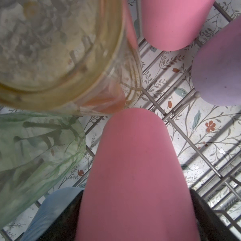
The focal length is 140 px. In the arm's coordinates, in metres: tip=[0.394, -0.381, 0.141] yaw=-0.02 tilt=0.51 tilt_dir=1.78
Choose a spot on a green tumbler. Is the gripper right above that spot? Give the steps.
Green tumbler: pixel (13, 145)
Where the gripper would land: (145, 157)
Gap right in the picture ≈ -0.071 m
Gap up in the picture ≈ 0.037 m
Picture right, in the arm's axes = (cos(yaw), sin(yaw)) = (cos(-0.02), sin(-0.02)) = (1.000, -0.020)
Picture up, in the arm's axes = (-sin(yaw), cos(yaw)) = (0.020, 1.000)
Move = gap right × picture right + gap up × picture up = -0.071 × (1.000, -0.020) + 0.037 × (0.020, 1.000) = (-0.070, 0.038) m
New position = tip + move = (0.394, -0.381) + (-0.070, 0.038) = (0.324, -0.343) m
Length of the move = √((-0.070)² + 0.038²) = 0.080 m
Lined up (within 0.02 m)? 0.080 ≥ 0.02, so no
